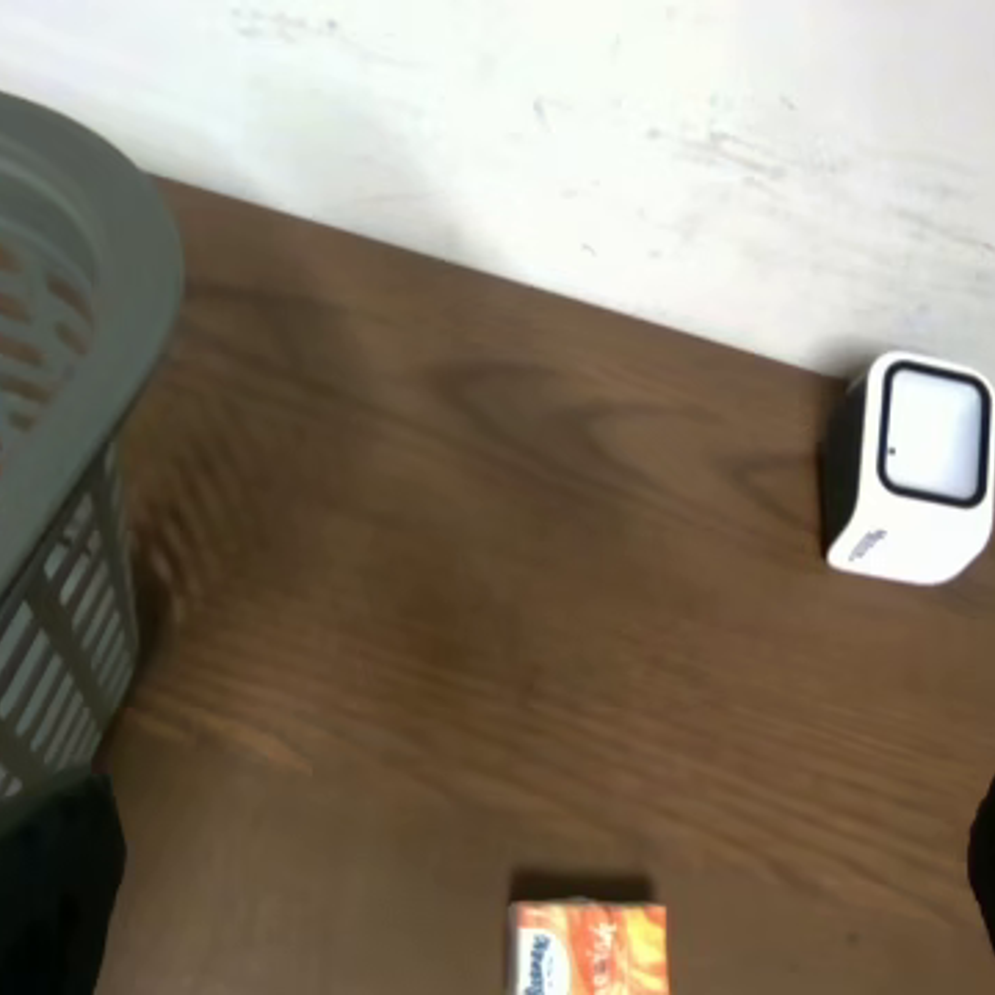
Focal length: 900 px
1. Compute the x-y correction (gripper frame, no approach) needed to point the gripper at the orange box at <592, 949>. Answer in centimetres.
It's 2.4 cm to the right and 28.9 cm down in the gripper's frame.
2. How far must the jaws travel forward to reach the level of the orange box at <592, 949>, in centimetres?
It's 20.3 cm.
